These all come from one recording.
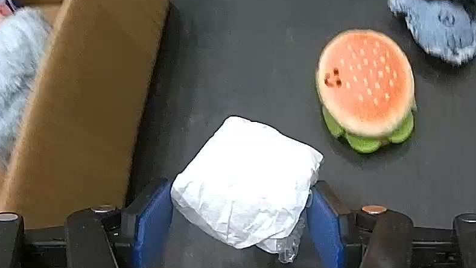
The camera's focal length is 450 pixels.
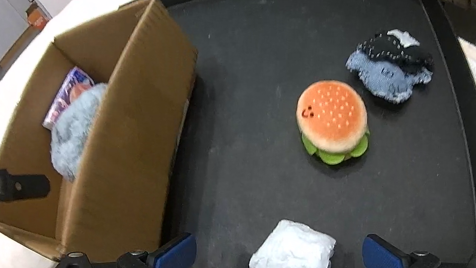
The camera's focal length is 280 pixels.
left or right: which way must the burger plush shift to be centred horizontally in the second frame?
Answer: left
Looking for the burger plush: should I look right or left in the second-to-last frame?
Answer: right
